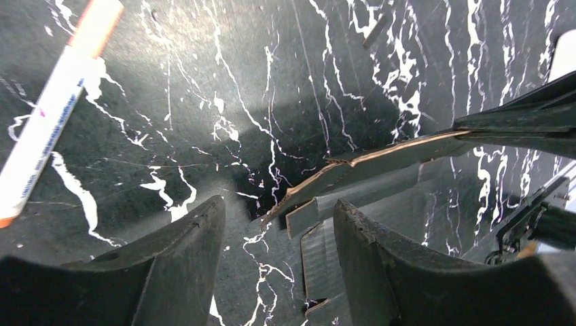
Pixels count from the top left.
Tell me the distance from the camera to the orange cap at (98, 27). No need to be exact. 14 centimeters.
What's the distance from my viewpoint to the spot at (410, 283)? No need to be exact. 6 centimeters.
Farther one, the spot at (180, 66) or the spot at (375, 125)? The spot at (375, 125).
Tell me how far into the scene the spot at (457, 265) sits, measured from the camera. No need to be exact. 6 centimeters.
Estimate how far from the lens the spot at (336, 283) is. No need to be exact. 28 centimeters.
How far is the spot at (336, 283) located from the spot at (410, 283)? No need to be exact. 24 centimeters.
